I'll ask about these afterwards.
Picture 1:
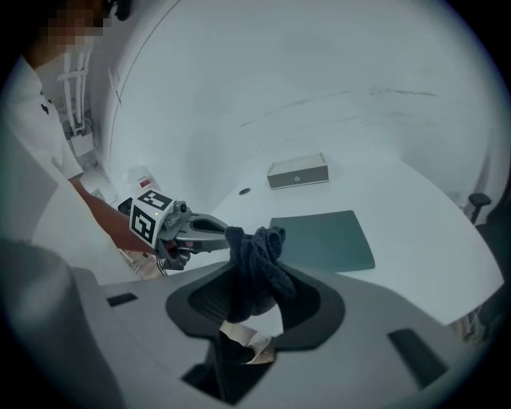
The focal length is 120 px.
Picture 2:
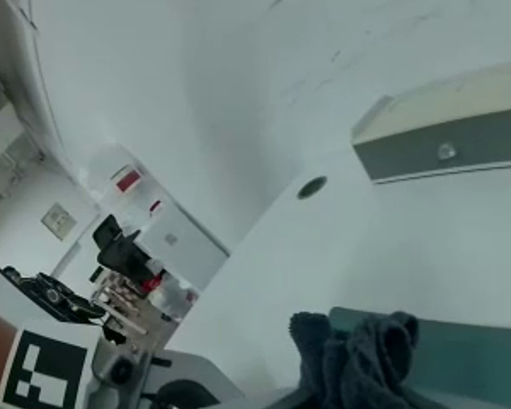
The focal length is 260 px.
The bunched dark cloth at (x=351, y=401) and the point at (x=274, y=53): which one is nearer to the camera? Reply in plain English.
From the camera's viewpoint, the closer of the bunched dark cloth at (x=351, y=401) and the point at (x=274, y=53) is the bunched dark cloth at (x=351, y=401).
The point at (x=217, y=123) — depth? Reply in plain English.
The photo places the point at (x=217, y=123) at a depth of 724 millimeters.
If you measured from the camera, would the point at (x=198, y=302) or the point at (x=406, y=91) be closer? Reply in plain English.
Comparing the point at (x=198, y=302) with the point at (x=406, y=91), the nearer to the camera is the point at (x=406, y=91).
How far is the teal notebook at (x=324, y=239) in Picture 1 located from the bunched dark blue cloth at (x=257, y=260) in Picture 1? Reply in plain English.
The segment joining the teal notebook at (x=324, y=239) in Picture 1 and the bunched dark blue cloth at (x=257, y=260) in Picture 1 has a length of 186 millimeters.
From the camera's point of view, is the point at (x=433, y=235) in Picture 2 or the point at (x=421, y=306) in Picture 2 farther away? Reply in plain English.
When the point at (x=421, y=306) in Picture 2 and the point at (x=433, y=235) in Picture 2 are compared by camera distance, the farther is the point at (x=433, y=235) in Picture 2.
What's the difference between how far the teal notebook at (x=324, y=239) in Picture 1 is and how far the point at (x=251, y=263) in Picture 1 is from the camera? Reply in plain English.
The depth gap between the point at (x=251, y=263) in Picture 1 and the farther teal notebook at (x=324, y=239) in Picture 1 is 124 millimeters.
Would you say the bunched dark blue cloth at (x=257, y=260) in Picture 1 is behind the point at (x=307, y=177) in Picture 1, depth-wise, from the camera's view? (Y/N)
N
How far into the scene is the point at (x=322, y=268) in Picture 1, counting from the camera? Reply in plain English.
The point at (x=322, y=268) in Picture 1 has a depth from the camera of 171 millimeters.
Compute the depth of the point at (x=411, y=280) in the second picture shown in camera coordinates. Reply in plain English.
The depth of the point at (x=411, y=280) in the second picture shown is 173 millimeters.
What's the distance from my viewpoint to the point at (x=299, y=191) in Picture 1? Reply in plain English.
The point at (x=299, y=191) in Picture 1 lies at roughly 425 millimeters from the camera.
